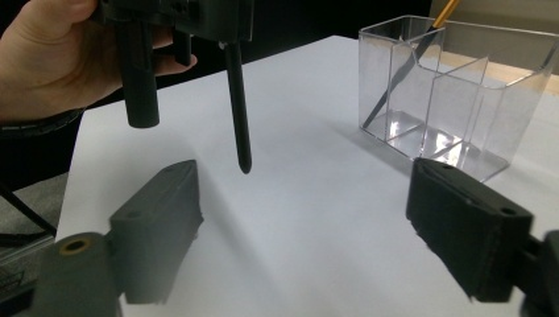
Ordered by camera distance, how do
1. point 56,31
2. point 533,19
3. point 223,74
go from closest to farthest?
point 56,31 → point 223,74 → point 533,19

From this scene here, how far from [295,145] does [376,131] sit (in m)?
0.08

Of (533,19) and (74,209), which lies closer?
(74,209)

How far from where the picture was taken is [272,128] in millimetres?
334

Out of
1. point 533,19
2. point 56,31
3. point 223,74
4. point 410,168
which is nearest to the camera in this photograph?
point 56,31

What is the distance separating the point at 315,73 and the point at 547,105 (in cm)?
27.7

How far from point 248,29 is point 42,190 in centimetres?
192.5

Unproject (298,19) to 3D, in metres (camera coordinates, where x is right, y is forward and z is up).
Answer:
(0.053, 0.772, 0.375)

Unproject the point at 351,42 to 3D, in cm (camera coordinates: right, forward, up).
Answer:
(13.5, 53.3, 21.5)

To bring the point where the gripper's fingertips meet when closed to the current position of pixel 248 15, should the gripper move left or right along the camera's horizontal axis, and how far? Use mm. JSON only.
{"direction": "left", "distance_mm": 23}

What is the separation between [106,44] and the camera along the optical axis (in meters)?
0.21

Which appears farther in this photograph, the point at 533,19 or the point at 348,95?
the point at 533,19

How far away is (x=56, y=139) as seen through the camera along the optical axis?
4.630 ft

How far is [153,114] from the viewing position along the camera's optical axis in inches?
8.81

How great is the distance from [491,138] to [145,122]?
25.3cm

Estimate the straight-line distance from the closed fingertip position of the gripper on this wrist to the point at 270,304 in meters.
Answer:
0.10

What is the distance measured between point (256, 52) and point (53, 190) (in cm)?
147.3

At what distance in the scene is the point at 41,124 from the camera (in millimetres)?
228

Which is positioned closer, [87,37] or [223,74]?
[87,37]

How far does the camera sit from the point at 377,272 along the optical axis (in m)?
0.18

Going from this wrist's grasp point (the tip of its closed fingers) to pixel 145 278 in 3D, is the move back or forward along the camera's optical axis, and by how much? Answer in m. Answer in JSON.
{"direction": "back", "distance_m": 0.043}

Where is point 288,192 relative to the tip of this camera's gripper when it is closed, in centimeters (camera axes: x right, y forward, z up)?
(-0.1, 13.5, -2.3)

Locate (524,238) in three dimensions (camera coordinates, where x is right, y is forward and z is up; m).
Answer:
(0.054, 0.062, -0.018)

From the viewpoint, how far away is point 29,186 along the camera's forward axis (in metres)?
1.59

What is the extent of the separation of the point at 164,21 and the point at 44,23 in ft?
0.25

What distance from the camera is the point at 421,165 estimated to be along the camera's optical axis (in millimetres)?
91

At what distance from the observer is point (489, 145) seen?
20.2 centimetres
